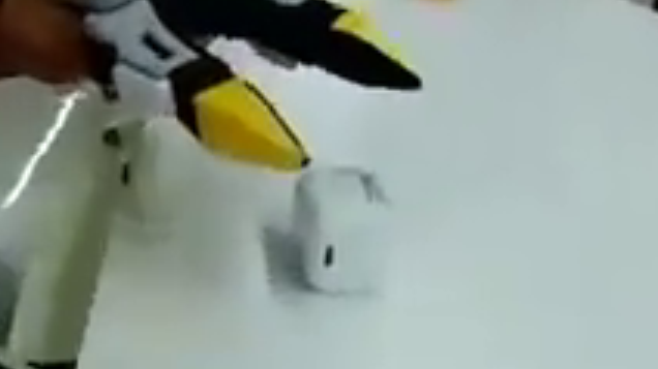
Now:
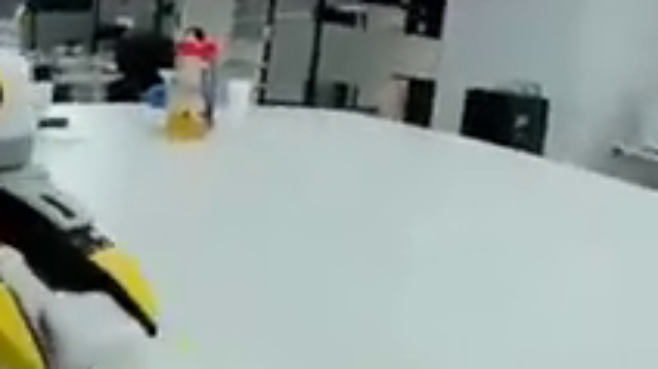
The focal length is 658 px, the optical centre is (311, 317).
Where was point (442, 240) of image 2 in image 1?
out of view
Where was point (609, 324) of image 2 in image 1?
out of view
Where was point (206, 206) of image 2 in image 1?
[445, 78]
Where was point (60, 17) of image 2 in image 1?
out of view
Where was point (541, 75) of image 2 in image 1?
out of view
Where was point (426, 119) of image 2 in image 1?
out of view
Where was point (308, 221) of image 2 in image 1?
[548, 111]
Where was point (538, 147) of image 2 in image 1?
out of view
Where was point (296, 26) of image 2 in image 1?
out of view
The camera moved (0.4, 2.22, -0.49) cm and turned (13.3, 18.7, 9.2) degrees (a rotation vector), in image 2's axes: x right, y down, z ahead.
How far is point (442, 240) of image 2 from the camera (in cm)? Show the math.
Match in image 1: out of view, so can't triangulate
Depth ≈ 57.8 cm
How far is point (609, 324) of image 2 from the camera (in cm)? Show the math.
Match in image 1: out of view, so can't triangulate
Depth ≈ 41.1 cm
